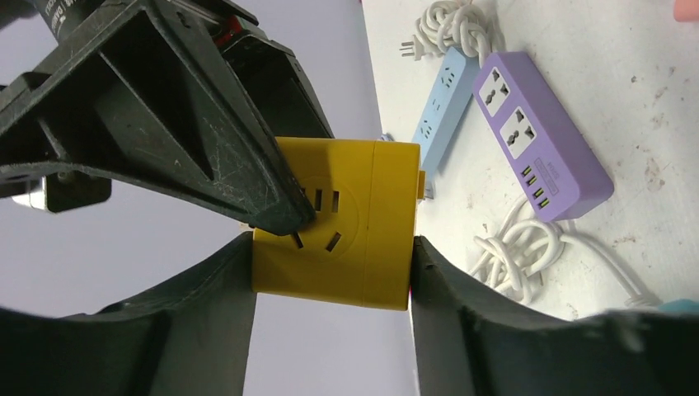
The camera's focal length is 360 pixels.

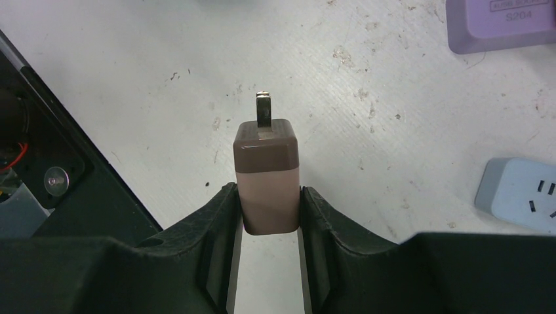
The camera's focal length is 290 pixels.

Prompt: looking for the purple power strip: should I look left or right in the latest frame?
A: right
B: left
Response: A

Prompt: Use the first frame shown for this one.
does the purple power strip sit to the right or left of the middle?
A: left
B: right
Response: B

